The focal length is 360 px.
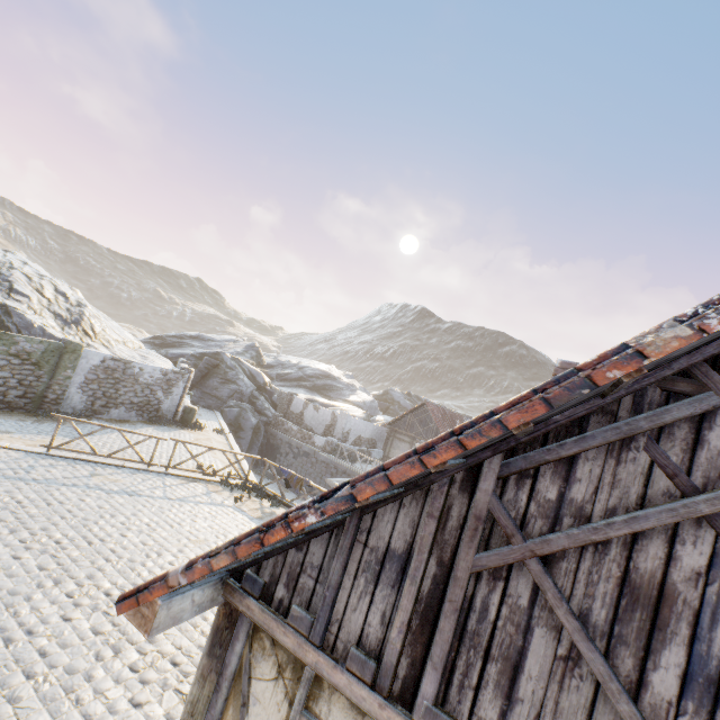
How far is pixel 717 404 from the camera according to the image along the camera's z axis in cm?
187

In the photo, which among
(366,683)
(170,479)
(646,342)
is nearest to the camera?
(646,342)

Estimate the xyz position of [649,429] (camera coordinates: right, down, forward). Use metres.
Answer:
(1.59, 0.38, 1.98)

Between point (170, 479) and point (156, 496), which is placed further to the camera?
point (170, 479)

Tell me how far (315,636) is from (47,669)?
5.17m

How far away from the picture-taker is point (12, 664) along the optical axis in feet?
15.9

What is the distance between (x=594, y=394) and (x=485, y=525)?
1.03 meters

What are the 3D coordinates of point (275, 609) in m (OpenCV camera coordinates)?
(-0.64, 1.88, 2.71)

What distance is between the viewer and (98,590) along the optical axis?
6586 mm

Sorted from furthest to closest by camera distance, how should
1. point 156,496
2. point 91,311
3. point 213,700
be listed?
point 91,311
point 156,496
point 213,700

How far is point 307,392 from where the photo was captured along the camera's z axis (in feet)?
129

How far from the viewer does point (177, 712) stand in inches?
193

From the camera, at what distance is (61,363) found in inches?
593

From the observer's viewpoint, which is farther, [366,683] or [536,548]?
[366,683]

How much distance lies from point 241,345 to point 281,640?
38.0m

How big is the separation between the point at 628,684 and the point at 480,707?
2.56ft

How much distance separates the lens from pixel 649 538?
74.7 inches

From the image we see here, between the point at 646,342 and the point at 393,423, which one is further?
the point at 393,423

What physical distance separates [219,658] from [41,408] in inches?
661

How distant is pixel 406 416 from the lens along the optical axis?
29141 millimetres

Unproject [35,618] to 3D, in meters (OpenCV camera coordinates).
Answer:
(-5.06, 4.03, 5.62)

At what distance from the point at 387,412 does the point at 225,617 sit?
45.8 metres

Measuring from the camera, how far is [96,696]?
15.6 feet
